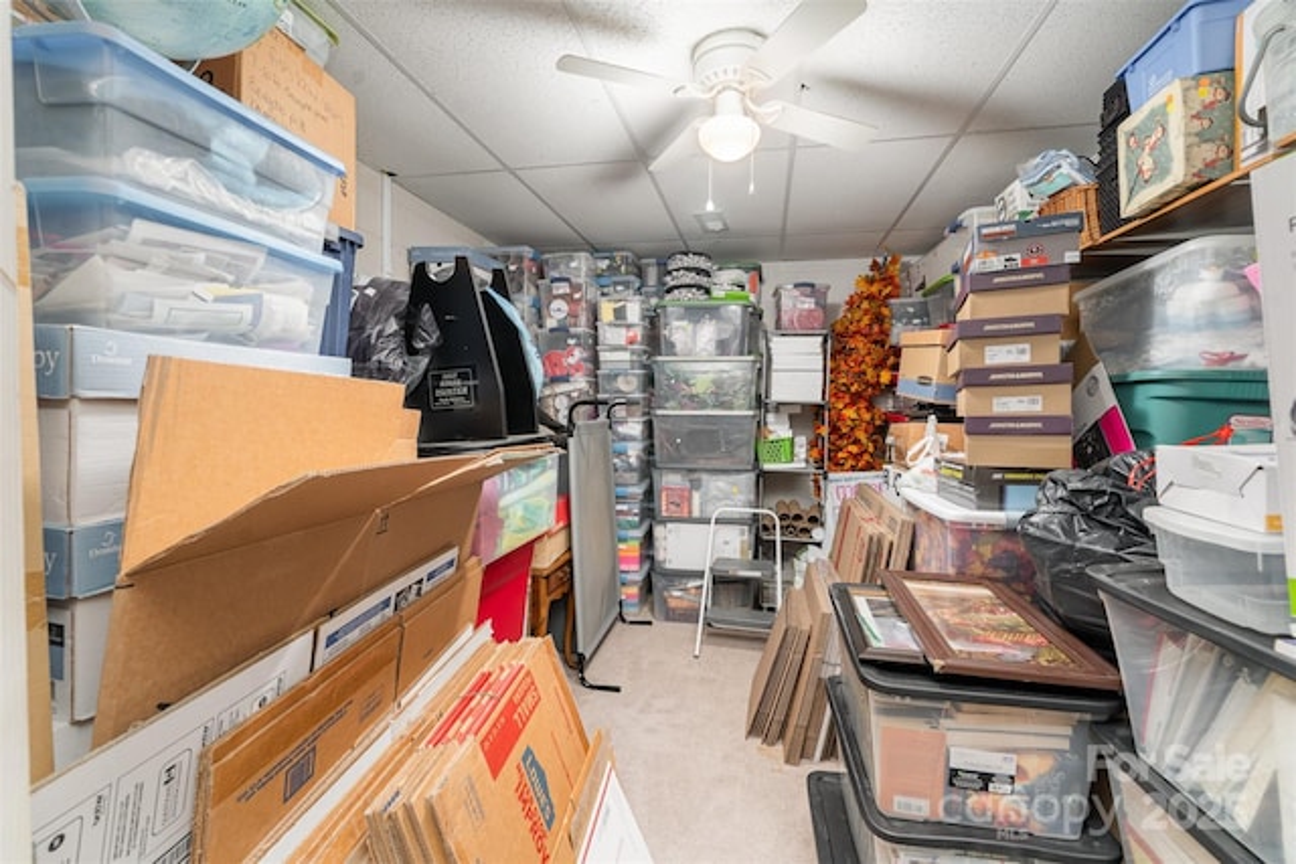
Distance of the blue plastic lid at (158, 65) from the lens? 0.89 m.
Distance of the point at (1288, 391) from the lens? 0.78 m.
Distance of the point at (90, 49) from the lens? 0.84 m.
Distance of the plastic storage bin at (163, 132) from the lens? 0.94 m.
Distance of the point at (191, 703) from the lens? 0.86 m.
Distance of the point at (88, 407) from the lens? 0.82 m.
